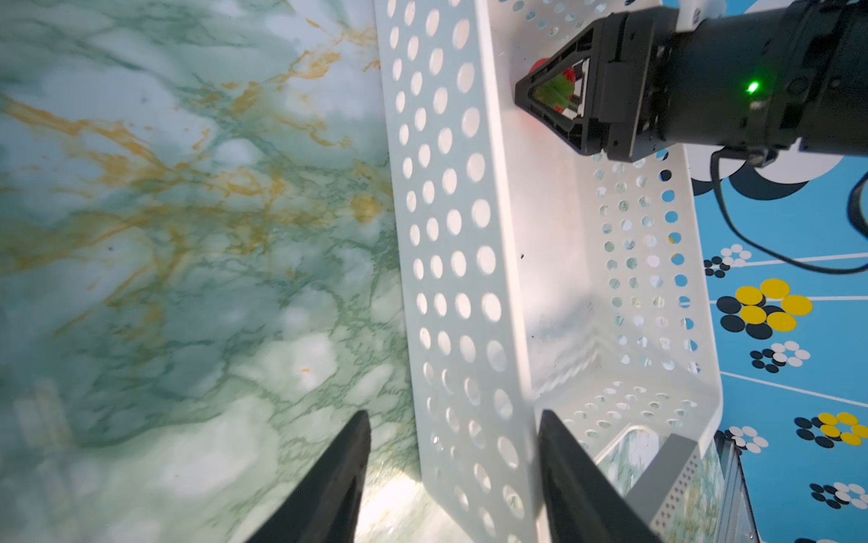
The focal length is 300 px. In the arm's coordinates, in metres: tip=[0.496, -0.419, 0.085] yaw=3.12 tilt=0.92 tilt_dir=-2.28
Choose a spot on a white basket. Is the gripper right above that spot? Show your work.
White basket: at (483, 363)
Where the gripper would land: (367, 393)
Offset right in the image ≈ 0.012 m
Offset up in the image ≈ 0.017 m
Image right, in the arm's axes = (cos(yaw), sin(yaw)) = (cos(3.12), sin(3.12)) = (-1.000, 0.022)
Image up, in the arm's axes = (-sin(yaw), cos(yaw)) = (-0.022, -1.000)
Move = offset right × image right + offset up × image up = 0.012 × (-1.000, 0.022) + 0.017 × (-0.022, -1.000) = (-0.012, -0.017) m
Goal = tip + move = (0.496, -0.419) + (-0.012, -0.017) = (0.484, -0.436) m
Length of the move = √((-0.012)² + (-0.017)²) = 0.021 m
Lined up (within 0.02 m)? 0.021 ≥ 0.02, so no
